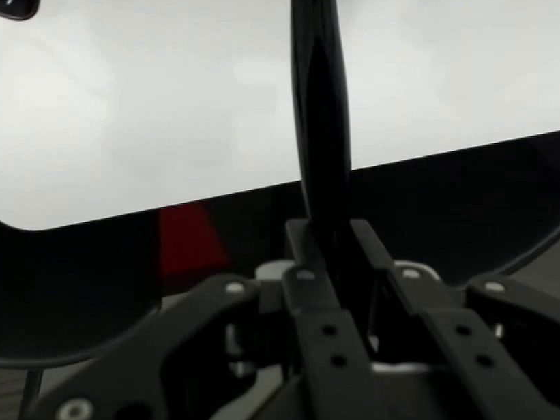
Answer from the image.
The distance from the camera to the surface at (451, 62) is 21.1 inches.
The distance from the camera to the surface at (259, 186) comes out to 26.0 inches.
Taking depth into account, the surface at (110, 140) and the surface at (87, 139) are 1.0 inches apart.
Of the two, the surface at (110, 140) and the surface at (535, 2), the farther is the surface at (110, 140).
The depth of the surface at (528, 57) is 21.3 inches.
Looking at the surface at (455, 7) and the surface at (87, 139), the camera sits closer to the surface at (455, 7).
